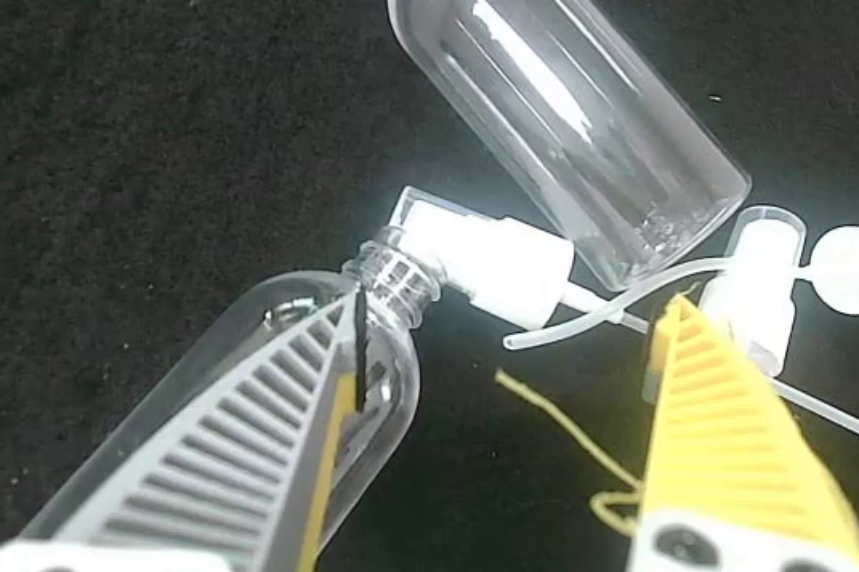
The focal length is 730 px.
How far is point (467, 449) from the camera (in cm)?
17.2
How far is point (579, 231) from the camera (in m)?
0.18
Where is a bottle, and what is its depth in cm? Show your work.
Position in the image: (563, 100)
Edge pixels: (468, 122), (597, 9)
Apparent span = √((597 − 468)² + (122 − 9)²) = 171 px
Physical span ≈ 4.2 cm
Distance from the camera = focal length × physical span / apparent span = 730 × 4.2 / 171 = 17.9 cm
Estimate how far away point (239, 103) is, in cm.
18.7
